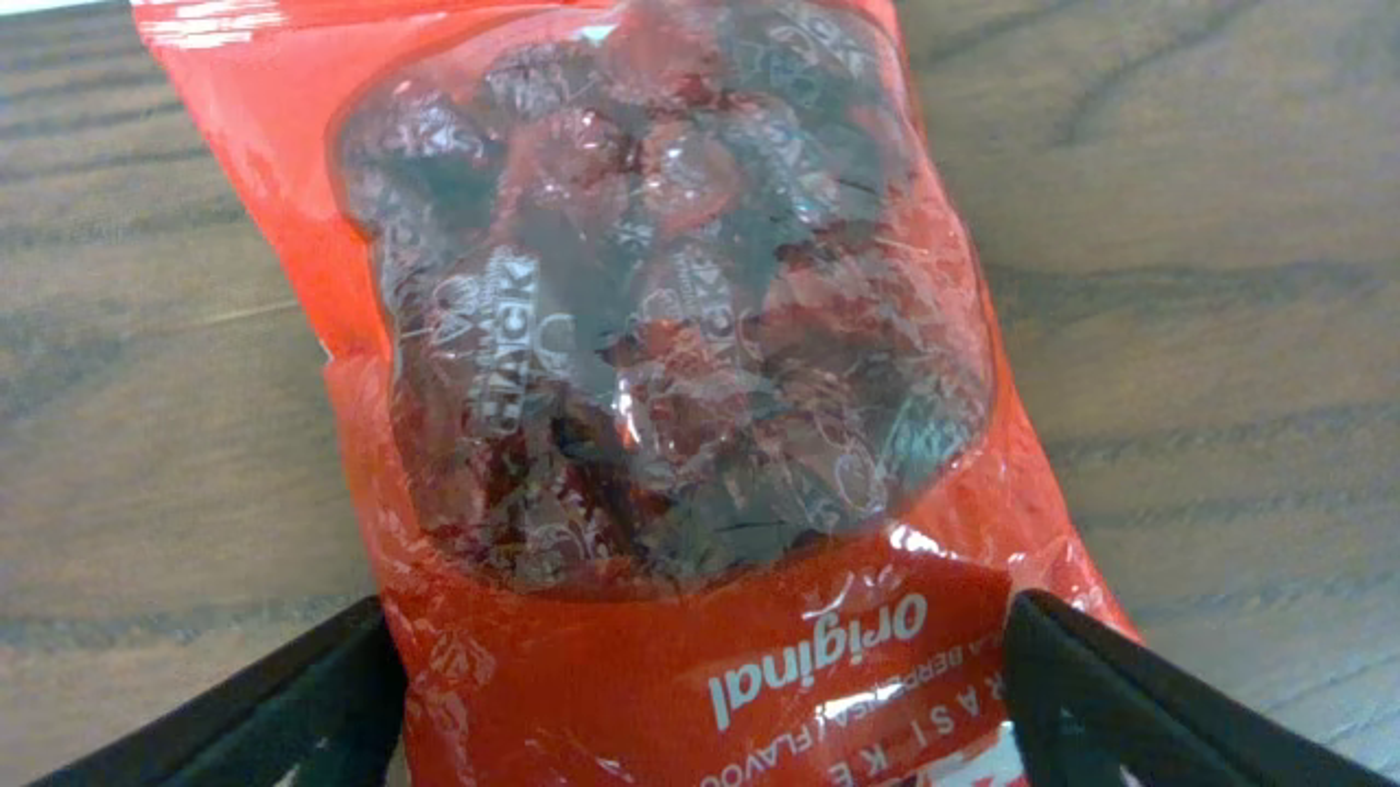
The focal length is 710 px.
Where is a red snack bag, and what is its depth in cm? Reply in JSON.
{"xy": [712, 506], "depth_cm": 7.8}
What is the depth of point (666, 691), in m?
0.078
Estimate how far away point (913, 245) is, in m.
0.092
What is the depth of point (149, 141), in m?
0.120
